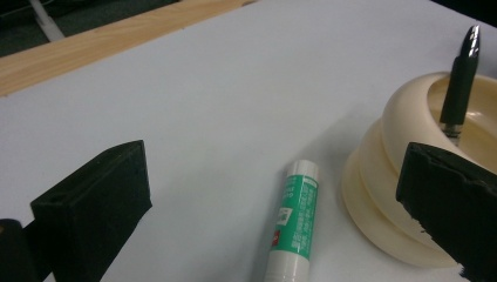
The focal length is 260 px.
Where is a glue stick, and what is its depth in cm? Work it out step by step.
Pixel: (293, 227)
Endpoints: (277, 219), (313, 223)
Apparent span = √((313 − 277)² + (223 − 219)²) = 36 px
True span ≈ 2.4 cm
Depth = focal length × true span / apparent span = 260 × 2.4 / 36 = 17.3 cm
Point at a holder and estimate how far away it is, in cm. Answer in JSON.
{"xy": [380, 189], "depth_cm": 15.4}
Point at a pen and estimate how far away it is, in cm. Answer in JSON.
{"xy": [461, 88], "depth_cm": 15.0}
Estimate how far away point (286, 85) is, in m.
0.283
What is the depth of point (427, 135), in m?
0.124
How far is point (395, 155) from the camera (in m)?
0.136
